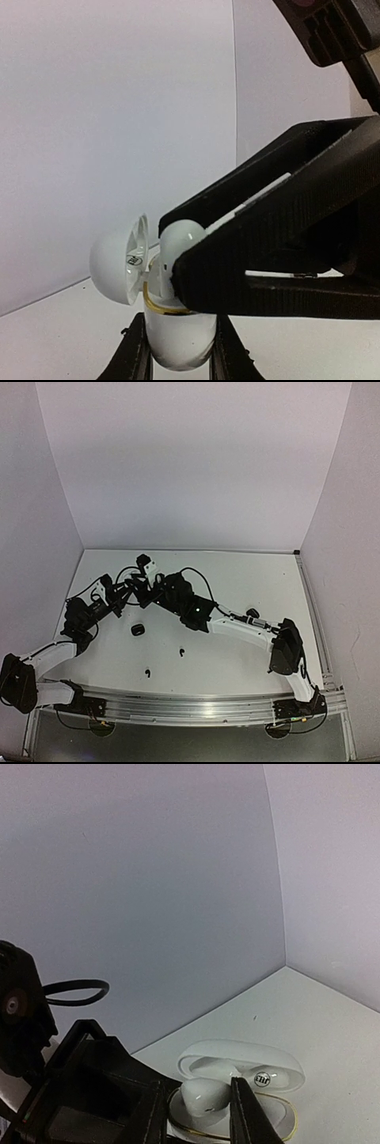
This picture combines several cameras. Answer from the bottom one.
From this vantage point, how far off is the white earbud seen at (205, 1096)?
=> 8.5 cm
From this vantage point, how far off is point (106, 941)?
=> 45.9 cm
From this vantage point, how far off is point (35, 971)?
=> 10.0 cm
From this vantage point, how far off is point (364, 1041)?
=> 43.5 cm
From this vantage point, how far off is point (362, 948)?
=> 49.1 cm
From this vantage point, how far off is point (179, 1020)?
=> 59.7 cm
Estimate how far from the lens point (113, 1032) is.
=> 51.9 cm
At what distance from the camera does point (354, 920) appear?
=> 48.5 cm
